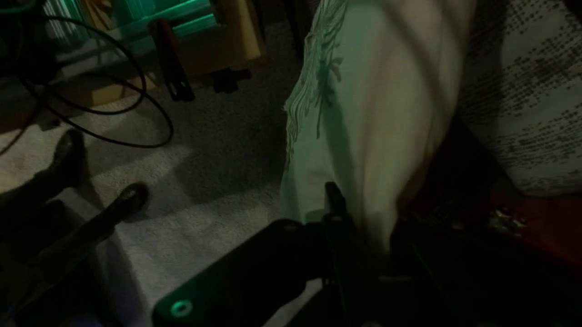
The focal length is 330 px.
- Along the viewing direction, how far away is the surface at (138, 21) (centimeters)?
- 42.7 centimeters.
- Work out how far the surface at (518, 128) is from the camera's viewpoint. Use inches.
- I'd estimate 22.7 inches.
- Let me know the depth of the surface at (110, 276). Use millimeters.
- Close to 1703 millimeters.
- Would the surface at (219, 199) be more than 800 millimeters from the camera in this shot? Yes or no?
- yes
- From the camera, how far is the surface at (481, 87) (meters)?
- I'd say 0.573 meters.
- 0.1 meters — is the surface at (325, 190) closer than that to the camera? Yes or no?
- no
